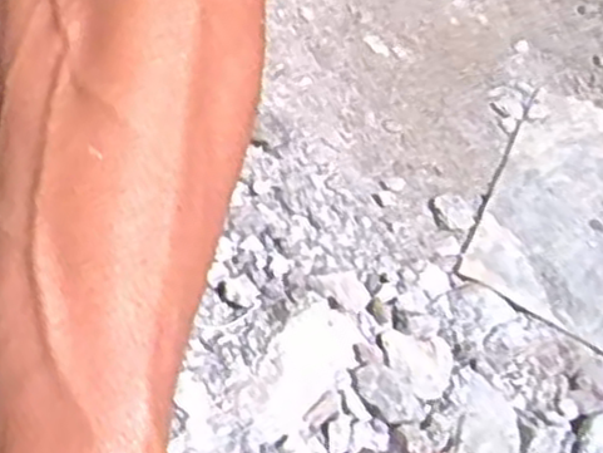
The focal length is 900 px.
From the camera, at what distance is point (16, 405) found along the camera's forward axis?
0.215 metres

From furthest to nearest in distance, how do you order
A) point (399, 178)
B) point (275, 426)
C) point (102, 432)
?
point (399, 178) → point (275, 426) → point (102, 432)

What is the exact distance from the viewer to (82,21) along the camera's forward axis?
0.234 metres

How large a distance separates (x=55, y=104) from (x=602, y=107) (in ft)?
1.338

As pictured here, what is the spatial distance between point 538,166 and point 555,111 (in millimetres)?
52

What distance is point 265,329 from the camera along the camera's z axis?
1.373ft

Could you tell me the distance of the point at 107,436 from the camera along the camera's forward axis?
21.0 centimetres

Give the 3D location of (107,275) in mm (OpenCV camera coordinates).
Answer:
(-48, 12, 218)

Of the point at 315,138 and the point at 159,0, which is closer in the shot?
the point at 159,0

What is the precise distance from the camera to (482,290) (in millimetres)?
463

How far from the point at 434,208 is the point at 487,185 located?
0.120ft

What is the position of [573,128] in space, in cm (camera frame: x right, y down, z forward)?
(15.5, -5.8, 54.1)

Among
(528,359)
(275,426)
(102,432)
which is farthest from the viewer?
(528,359)

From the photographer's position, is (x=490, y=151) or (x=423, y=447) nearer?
(x=423, y=447)

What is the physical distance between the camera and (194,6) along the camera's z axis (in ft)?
0.760

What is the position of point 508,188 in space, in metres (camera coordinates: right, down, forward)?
(0.109, -0.021, 0.502)

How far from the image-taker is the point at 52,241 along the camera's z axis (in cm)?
22.2

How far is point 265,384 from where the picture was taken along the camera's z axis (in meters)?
0.398

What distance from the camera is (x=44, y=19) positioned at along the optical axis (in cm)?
23.9

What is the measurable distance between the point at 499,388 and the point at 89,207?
270mm

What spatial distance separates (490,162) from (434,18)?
12.0cm

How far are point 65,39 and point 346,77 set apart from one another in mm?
323

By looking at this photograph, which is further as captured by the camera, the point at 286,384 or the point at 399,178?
the point at 399,178
